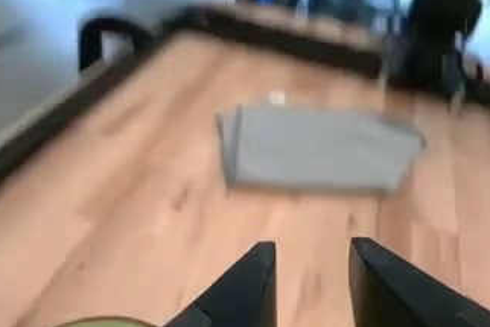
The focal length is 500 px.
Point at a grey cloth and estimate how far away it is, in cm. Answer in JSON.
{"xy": [292, 148], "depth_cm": 52.5}
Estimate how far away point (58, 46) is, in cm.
241.1
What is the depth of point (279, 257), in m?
0.41
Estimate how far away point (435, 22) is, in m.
0.66
